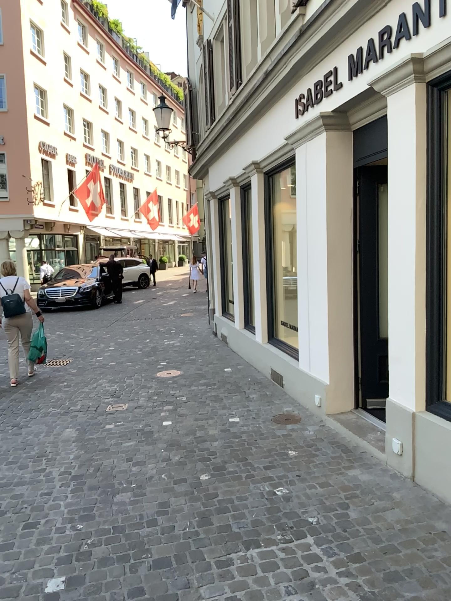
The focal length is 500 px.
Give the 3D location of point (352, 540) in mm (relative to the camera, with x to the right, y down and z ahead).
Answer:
(668, 1281, 2658)

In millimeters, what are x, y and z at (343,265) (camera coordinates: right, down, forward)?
(1022, -294, 4395)

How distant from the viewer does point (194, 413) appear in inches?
192

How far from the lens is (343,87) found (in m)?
3.85

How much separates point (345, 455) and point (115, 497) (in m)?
1.67

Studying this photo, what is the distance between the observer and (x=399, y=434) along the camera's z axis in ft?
11.1

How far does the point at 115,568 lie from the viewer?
2.56 metres

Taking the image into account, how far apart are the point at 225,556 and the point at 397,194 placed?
238 cm

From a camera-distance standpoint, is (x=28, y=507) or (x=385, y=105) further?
(x=385, y=105)

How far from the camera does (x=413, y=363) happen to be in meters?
3.19

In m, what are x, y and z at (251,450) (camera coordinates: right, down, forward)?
(0.19, 1.19, 3.91)

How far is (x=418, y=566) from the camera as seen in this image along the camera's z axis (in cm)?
242

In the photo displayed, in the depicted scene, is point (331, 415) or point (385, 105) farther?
point (331, 415)

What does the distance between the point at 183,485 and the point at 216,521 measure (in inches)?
20.6

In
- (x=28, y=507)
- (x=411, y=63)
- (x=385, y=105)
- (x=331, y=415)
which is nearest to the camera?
(x=411, y=63)

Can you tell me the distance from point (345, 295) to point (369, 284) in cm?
27

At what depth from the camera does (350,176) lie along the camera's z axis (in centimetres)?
433

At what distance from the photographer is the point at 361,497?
10.1ft

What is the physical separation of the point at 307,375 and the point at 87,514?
248 centimetres

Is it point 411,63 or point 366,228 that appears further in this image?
point 366,228

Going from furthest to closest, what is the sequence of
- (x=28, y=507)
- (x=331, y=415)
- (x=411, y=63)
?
(x=331, y=415) > (x=28, y=507) > (x=411, y=63)

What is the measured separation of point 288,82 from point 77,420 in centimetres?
389

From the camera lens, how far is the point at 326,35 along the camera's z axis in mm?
3959
